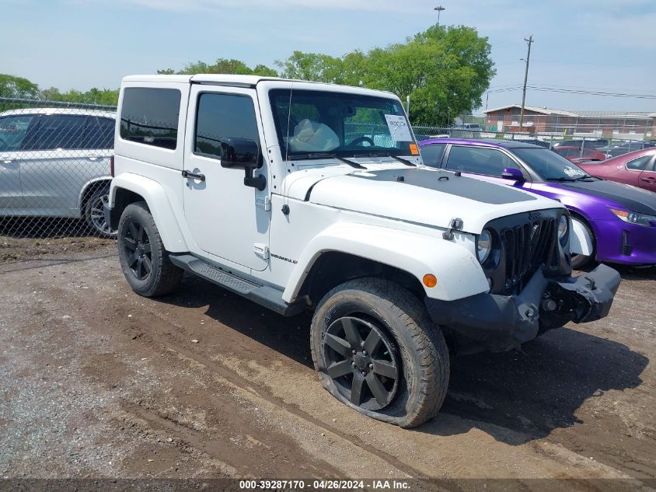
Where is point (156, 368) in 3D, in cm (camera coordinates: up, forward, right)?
(-92, 420, -129)

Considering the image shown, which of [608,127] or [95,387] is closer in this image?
[95,387]

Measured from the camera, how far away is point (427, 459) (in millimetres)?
3168

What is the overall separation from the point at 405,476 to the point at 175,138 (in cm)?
338

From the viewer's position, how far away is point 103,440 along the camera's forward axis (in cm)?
326

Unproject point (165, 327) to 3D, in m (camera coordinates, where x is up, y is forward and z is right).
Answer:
(-0.73, 4.97, -1.44)

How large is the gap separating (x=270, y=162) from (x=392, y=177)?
2.93 ft

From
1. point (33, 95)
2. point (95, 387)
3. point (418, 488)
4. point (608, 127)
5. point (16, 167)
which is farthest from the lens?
point (608, 127)

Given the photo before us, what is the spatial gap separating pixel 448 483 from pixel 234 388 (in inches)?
64.1

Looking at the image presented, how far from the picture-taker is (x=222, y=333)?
4.89 metres

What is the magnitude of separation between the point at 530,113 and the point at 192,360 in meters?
76.4

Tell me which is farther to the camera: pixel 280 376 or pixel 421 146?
pixel 421 146

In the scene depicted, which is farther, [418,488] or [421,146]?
[421,146]

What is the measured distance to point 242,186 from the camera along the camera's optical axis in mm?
4243

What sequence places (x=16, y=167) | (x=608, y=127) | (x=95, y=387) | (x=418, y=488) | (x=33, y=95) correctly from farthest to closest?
(x=608, y=127), (x=33, y=95), (x=16, y=167), (x=95, y=387), (x=418, y=488)

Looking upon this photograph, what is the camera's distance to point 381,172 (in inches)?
167

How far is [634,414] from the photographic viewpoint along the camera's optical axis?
3.81 meters

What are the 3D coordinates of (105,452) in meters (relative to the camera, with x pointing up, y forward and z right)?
(-1.16, 3.14, -1.25)

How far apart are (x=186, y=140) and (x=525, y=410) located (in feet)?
11.1

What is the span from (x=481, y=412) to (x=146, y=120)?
3.92 meters

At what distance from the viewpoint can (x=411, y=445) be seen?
3.29 m

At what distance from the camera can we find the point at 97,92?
39855 mm

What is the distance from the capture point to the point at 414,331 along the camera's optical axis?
3226 millimetres
